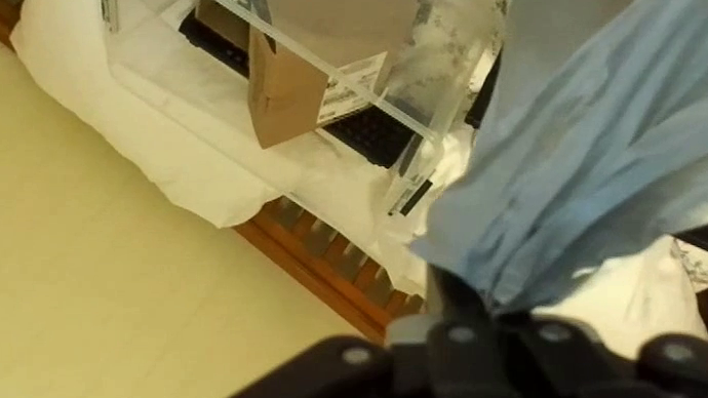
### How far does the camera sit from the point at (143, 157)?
Close to 5.0 feet.

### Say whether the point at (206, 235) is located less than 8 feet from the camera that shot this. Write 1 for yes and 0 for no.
1

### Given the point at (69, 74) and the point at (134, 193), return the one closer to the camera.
Should be the point at (69, 74).

